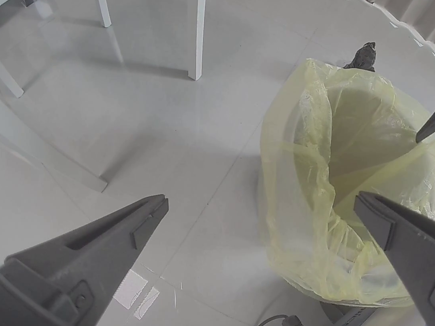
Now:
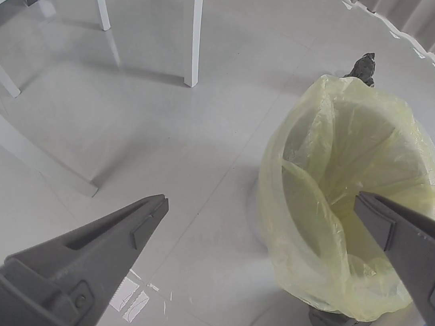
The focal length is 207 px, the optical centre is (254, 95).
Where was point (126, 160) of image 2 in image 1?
[134, 154]
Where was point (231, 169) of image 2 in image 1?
[237, 160]
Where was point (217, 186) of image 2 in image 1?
[224, 177]
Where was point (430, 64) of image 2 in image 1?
[429, 53]
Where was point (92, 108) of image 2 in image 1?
[97, 105]
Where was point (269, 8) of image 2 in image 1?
[268, 0]
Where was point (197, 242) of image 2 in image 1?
[208, 232]
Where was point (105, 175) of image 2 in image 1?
[113, 170]
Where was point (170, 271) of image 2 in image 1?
[182, 263]
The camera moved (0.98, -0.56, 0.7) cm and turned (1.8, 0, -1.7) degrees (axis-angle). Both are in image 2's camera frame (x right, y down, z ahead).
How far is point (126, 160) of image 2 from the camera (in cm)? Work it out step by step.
In image 1: (134, 154)
Lens distortion: too large to triangulate
Estimated depth ≈ 37.4 cm
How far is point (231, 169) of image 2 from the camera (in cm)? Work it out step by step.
In image 1: (237, 160)
Lens distortion: small
Without the rotation = (237, 160) rotated by (-1.8, 0, 1.7) degrees = (235, 167)
Disparity in x = 235 − 231 = 4 px, too small to triangulate
Estimated depth ≈ 42.1 cm
